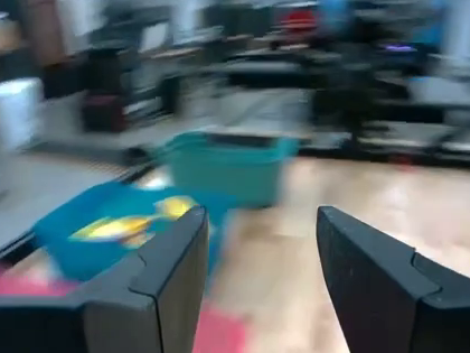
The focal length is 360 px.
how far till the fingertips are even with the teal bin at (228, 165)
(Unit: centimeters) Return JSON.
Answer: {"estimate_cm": 38.3}
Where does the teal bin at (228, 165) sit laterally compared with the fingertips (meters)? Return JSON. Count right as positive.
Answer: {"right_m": -0.014}
